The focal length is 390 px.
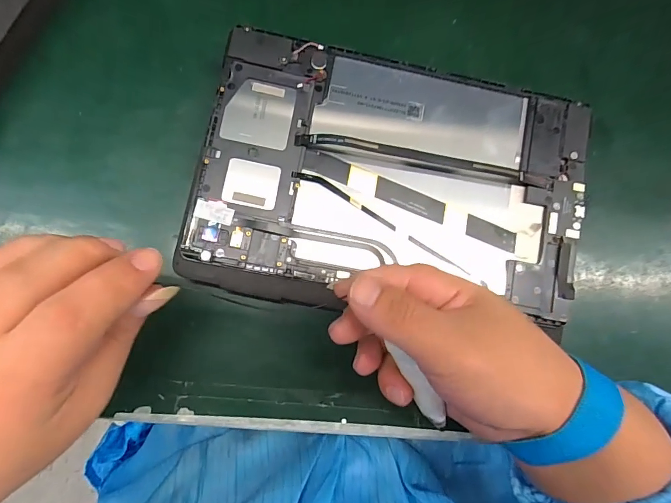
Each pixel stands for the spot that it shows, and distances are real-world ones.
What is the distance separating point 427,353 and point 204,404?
0.158m

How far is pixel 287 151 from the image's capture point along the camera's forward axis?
243 mm

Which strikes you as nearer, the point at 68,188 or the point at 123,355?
the point at 123,355

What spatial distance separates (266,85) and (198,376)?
0.619ft

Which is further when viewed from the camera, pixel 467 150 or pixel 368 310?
pixel 467 150

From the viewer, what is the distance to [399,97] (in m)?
0.256

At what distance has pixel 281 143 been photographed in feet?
0.798

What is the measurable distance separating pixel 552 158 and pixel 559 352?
0.141 meters

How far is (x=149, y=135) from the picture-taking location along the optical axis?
0.258m

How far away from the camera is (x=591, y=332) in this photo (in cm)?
28.3

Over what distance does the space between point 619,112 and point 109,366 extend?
1.220ft

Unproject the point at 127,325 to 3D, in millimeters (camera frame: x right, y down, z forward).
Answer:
(-81, 29, 151)

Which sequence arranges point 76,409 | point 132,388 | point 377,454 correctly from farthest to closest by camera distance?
point 377,454 → point 132,388 → point 76,409

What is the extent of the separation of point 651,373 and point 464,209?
0.582 ft

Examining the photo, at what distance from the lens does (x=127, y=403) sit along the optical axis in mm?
241

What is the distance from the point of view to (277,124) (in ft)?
0.802

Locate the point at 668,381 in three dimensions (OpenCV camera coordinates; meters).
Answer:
(0.229, 0.089, 0.279)

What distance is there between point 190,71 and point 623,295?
0.343 m

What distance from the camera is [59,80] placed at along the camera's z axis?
24.9 cm

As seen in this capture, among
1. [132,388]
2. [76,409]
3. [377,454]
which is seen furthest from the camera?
[377,454]

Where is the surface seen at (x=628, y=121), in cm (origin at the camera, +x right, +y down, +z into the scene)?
(21.7, -9.7, 29.9)

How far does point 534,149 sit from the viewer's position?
260 mm

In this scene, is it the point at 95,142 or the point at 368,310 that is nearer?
the point at 368,310
